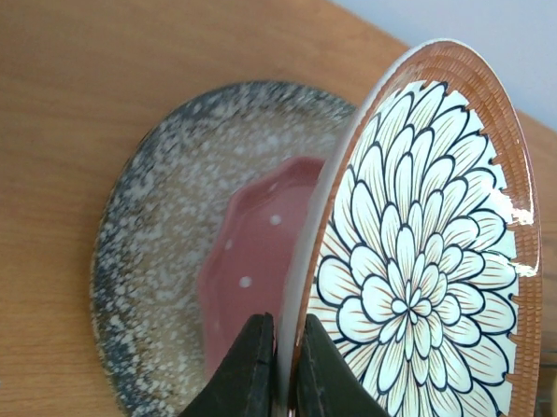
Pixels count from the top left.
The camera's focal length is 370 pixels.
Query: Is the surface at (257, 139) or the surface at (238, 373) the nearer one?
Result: the surface at (238, 373)
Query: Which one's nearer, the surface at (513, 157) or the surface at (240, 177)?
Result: the surface at (513, 157)
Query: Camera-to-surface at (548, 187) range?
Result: 481 millimeters
